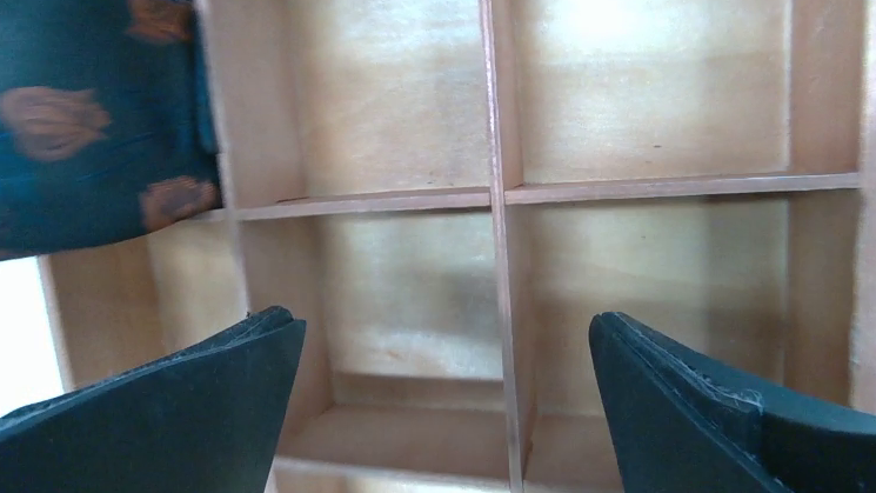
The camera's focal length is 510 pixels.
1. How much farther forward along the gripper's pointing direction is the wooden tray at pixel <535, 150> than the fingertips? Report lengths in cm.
5.9
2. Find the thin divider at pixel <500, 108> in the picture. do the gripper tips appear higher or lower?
Lower.
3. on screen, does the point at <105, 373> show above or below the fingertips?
Below.
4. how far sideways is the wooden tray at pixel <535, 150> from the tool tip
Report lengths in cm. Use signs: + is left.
-3.1
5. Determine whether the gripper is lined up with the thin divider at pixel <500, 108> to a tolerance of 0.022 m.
No.
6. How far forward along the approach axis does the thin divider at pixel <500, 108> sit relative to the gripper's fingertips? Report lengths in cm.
3.5
